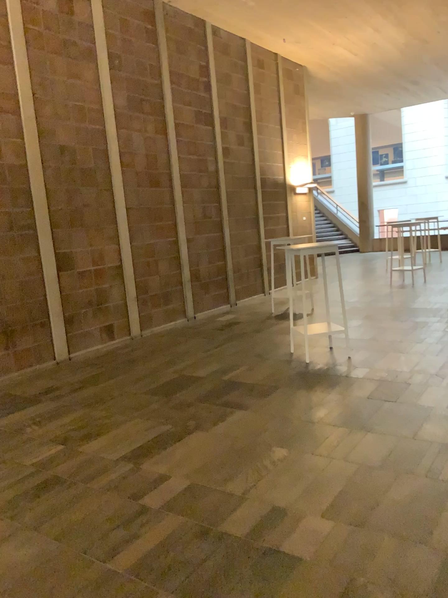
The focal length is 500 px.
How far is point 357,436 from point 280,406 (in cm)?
78

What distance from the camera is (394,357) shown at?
4.86 m

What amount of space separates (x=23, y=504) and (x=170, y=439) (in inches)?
41.0

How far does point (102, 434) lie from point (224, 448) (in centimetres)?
98

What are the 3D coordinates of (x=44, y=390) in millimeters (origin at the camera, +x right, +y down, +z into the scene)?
(-1716, 882, 4746)

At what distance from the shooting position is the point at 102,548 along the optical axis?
2.34 m

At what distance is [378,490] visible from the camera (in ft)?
8.63

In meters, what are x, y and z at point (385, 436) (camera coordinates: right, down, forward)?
(1.04, 0.91, 3.25)

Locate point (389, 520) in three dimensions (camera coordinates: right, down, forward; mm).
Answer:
(782, 1060, 2369)

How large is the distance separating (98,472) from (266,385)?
1800mm

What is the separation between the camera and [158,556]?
2256 mm

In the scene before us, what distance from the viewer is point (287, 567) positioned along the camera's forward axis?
2.11 metres

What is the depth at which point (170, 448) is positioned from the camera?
3.35 metres

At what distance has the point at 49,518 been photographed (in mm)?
2631

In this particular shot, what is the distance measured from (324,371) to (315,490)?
6.84 ft

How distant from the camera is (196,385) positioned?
461 cm

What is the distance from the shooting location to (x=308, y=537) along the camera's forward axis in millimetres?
2297
